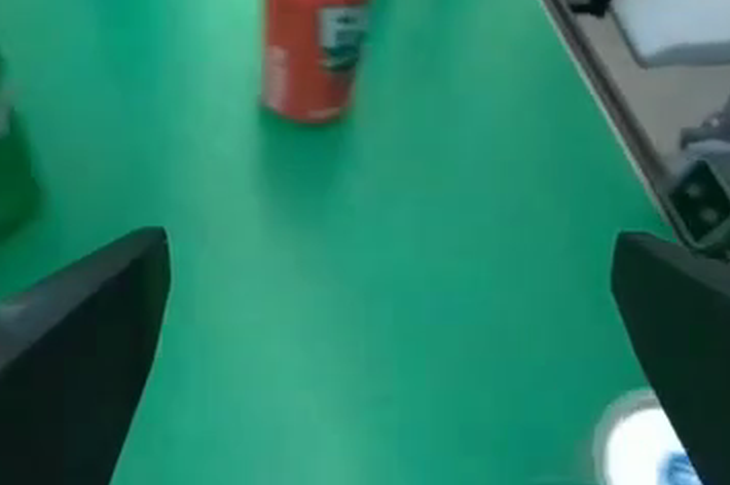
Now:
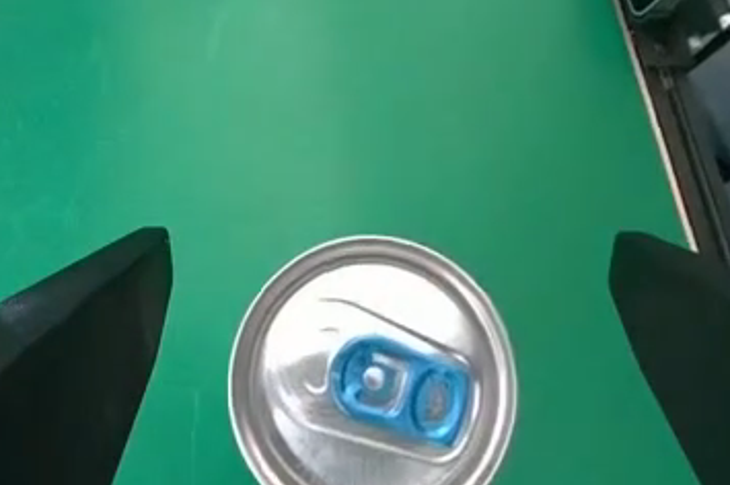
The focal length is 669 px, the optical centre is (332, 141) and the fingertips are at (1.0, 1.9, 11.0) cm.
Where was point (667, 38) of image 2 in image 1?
[721, 261]
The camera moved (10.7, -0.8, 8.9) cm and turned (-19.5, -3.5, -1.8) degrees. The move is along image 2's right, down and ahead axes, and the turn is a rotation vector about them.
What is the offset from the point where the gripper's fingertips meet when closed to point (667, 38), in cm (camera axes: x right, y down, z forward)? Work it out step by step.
Same point in image 1: (721, 261)
Lens distortion: small
Without the rotation = (721, 261) rotated by (19.5, 3.5, 1.8) degrees = (775, 45)
Disparity in x = 775 - 667 = 108 px
Pixels from centre = 775 - 332 = 443 px
Depth = (focal length * move right - pixels from centre * move ahead) / disparity = (669 * 10.7 - 443 * 8.9) / 108 = (7158.3 - 3942.7) / 108 = 3215.6 / 108 = 29.8 cm
Right of the camera = (x - centre x) * depth / focal length = (667 - 332) * 29.8 / 669 = 14.9 cm
Down from the camera = (y - centre y) * depth / focal length = (38 - 141) * 29.8 / 669 = -4.6 cm
Offset = (right, down, depth) - fingertips = (14.9, -4.6, 29.8) - (1.0, 1.9, 11.0) = (13.9, -6.5, 18.8) cm
Between the fingers? no
